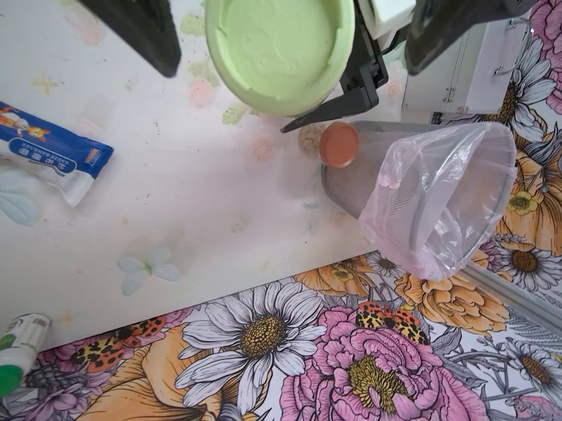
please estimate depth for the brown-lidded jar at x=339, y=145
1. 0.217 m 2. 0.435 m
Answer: 2.
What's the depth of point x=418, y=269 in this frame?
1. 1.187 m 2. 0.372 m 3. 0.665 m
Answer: 2.
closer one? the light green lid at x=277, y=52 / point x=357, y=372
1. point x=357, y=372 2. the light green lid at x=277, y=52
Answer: 2.
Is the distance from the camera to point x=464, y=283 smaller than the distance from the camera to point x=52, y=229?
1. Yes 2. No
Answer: 2.
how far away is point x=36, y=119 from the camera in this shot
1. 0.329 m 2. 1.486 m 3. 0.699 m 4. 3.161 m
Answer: 1.
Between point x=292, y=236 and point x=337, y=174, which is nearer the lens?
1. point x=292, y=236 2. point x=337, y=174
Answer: 2.
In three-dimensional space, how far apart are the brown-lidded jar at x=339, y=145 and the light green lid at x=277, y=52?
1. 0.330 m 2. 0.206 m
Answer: 1.
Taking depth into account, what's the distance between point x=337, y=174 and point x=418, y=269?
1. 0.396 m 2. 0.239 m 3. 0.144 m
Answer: 2.
